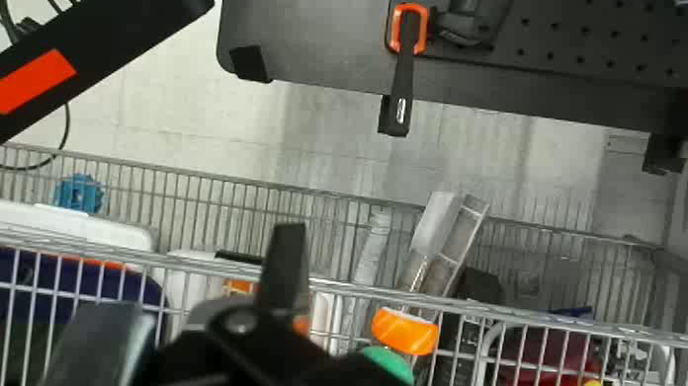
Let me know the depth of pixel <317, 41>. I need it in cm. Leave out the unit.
64.0
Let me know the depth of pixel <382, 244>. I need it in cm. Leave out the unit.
125.7
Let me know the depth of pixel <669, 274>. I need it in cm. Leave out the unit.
129.4
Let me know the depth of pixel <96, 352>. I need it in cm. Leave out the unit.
10.4
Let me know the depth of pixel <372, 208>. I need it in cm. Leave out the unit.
132.1
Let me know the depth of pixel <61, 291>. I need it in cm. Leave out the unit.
100.7
